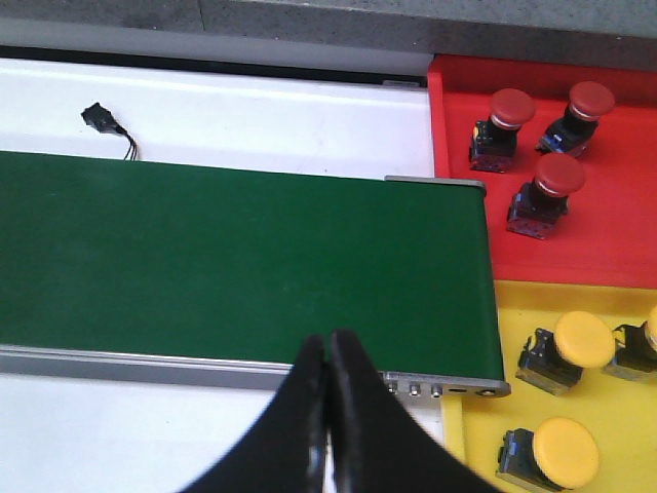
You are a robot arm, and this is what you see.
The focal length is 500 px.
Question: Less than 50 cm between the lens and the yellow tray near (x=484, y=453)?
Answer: Yes

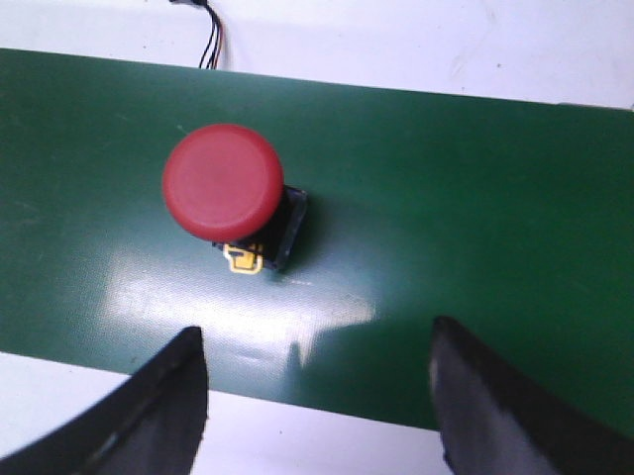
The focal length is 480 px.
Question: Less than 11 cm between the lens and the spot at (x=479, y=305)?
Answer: No

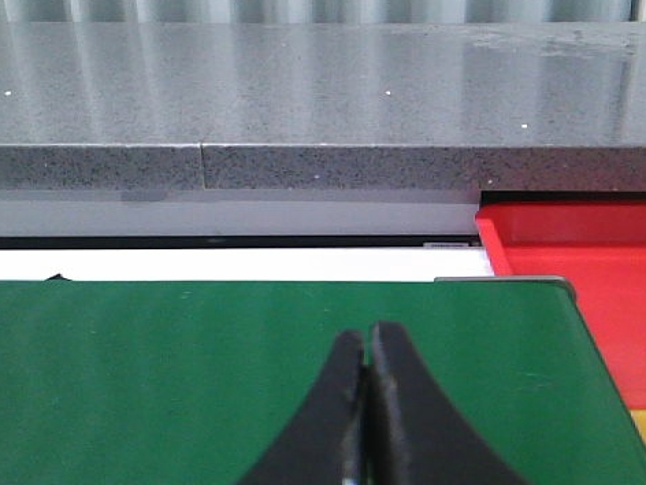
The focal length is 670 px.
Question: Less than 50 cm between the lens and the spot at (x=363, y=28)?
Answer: No

